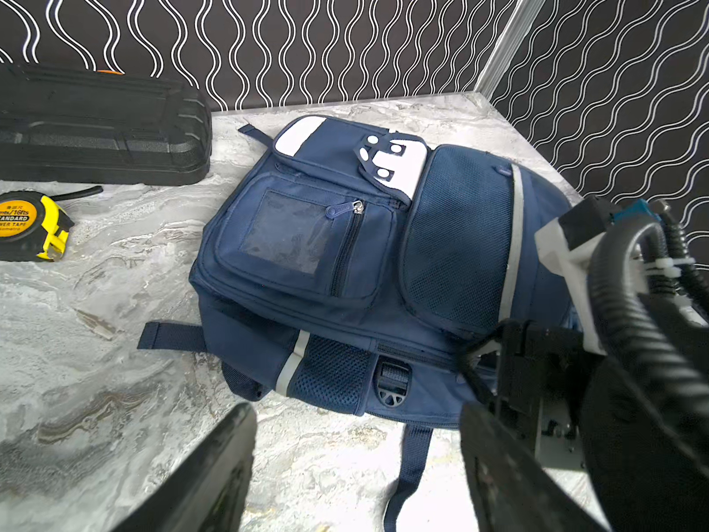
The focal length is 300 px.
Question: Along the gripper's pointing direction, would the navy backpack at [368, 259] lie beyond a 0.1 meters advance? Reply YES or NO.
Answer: YES

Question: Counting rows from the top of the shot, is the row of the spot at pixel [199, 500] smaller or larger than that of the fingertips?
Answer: The row number is larger for the spot at pixel [199, 500].

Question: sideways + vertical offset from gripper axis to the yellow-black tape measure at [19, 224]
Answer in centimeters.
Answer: The gripper should go 34.7 centimeters to the left and 2.0 centimeters down.

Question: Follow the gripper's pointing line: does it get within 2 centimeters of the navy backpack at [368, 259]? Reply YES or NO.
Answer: NO

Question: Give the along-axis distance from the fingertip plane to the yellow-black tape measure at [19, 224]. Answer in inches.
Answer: 8.6 inches forward.

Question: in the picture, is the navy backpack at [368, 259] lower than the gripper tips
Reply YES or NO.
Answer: NO.

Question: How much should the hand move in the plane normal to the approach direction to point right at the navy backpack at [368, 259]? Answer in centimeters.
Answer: The alignment correction needed for the navy backpack at [368, 259] in the gripper's own frame is 0.6 centimeters to the right and 4.6 centimeters down.

